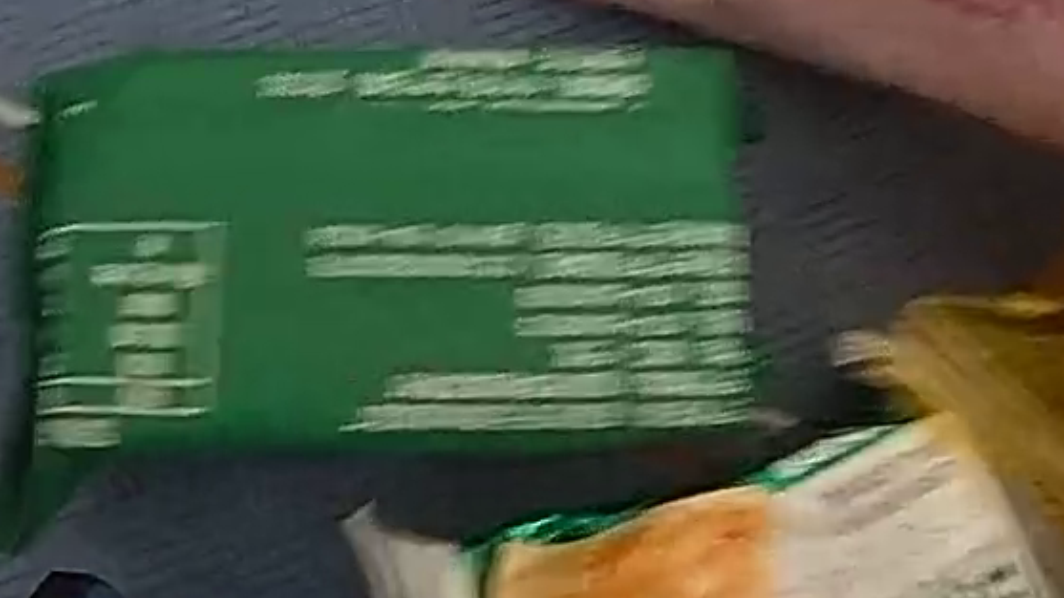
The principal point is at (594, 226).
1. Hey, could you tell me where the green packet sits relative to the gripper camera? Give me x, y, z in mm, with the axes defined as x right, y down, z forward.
[-21, 2, 108]
